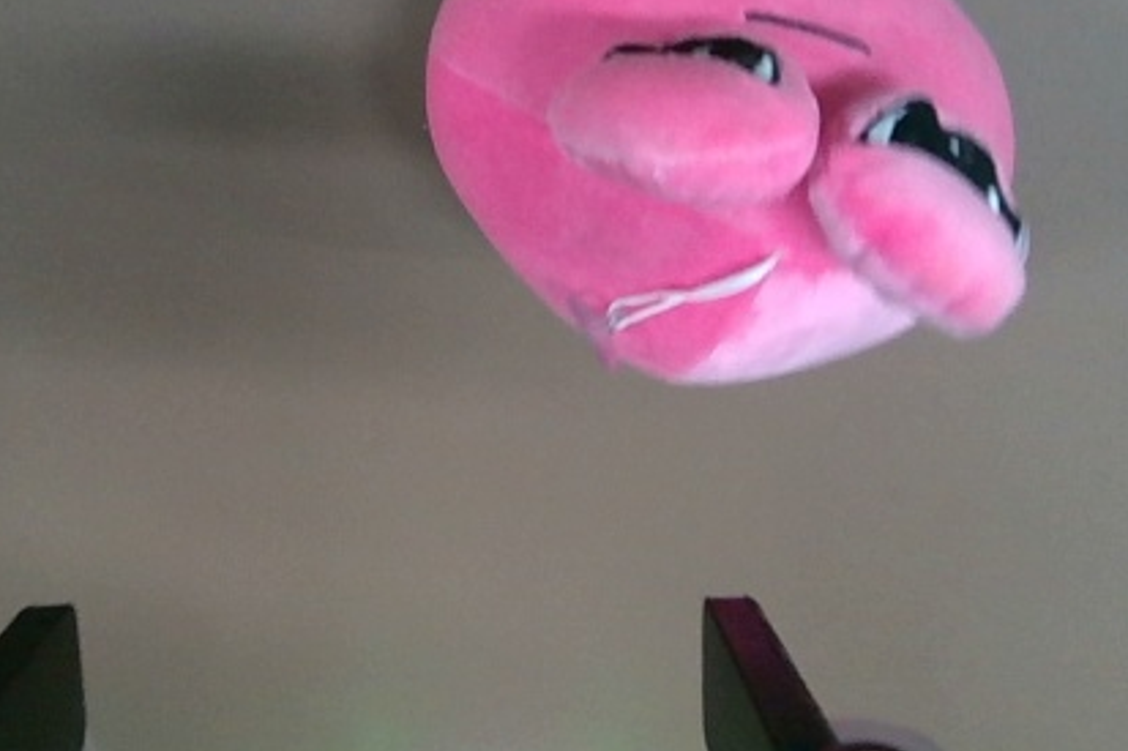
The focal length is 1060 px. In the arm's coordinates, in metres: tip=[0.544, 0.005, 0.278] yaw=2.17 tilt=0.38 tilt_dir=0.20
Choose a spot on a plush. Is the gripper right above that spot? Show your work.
Plush: at (719, 118)
Going straight down, the gripper lands at: (506, 181)
Offset right in the image ~ 0.052 m
Offset up in the image ~ 0.049 m
Image right, in the arm's axes = (cos(yaw), sin(yaw)) = (cos(2.17), sin(2.17)) = (-0.564, 0.826)
Image up, in the arm's axes = (-sin(yaw), cos(yaw)) = (-0.826, -0.564)
Move = offset right * image right + offset up * image up = 0.052 * (-0.564, 0.826) + 0.049 * (-0.826, -0.564) = (-0.070, 0.015) m
New position = tip + move = (0.544, 0.005) + (-0.070, 0.015) = (0.474, 0.020) m
Length of the move = sqrt((-0.070)**2 + 0.015**2) = 0.072 m
Lined up (within 0.02 m)? 0.072 >= 0.02, so no
